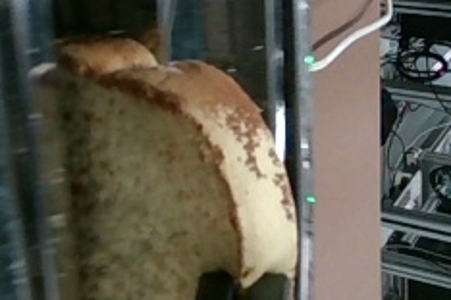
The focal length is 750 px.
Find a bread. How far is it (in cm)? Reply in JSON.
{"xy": [174, 193], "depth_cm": 15.1}
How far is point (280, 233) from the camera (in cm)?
15.2
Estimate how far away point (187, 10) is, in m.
0.188
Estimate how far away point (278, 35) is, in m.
0.235
